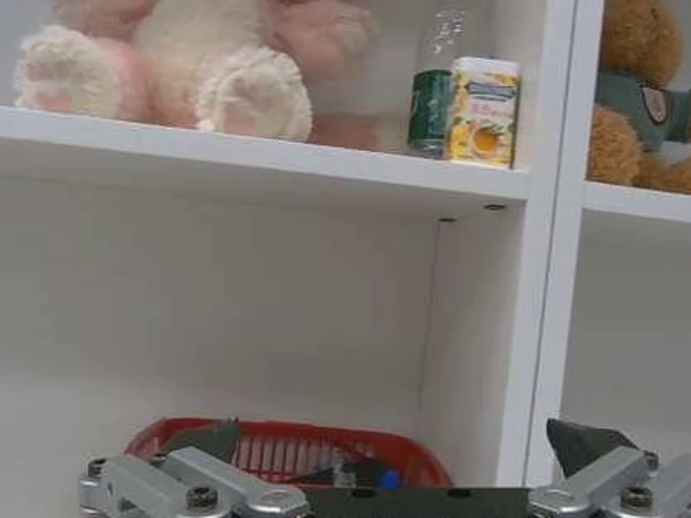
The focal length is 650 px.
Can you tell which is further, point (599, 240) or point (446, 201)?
point (599, 240)

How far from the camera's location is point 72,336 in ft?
2.009

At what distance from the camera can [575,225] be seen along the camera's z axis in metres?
0.415

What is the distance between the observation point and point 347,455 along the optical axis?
24.58 inches

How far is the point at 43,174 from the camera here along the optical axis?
0.553 metres

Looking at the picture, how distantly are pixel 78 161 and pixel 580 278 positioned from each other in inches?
18.97

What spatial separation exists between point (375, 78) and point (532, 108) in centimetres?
25.1

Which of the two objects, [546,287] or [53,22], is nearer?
[546,287]

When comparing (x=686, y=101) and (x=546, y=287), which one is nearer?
(x=546, y=287)

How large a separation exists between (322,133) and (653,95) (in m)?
0.300

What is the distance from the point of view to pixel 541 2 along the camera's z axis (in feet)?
1.401

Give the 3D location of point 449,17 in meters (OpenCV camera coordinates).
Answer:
(0.082, -0.190, 0.513)

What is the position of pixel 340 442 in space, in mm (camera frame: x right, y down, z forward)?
(-4, 179, 623)

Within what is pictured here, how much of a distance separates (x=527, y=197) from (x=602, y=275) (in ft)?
0.978

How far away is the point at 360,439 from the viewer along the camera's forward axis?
0.623 metres

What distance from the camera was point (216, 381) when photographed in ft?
2.052

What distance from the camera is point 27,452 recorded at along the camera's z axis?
0.608 metres

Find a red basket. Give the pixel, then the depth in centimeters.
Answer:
[275,452], 61.9 centimeters
